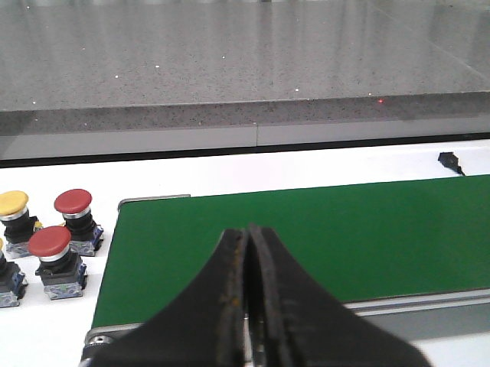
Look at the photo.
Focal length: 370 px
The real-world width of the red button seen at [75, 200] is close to 3.6 centimetres.
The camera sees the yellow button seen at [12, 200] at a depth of 41.2 centimetres.
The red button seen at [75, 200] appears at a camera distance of 41.0 centimetres.
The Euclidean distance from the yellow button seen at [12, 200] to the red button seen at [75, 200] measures 6.8 centimetres.
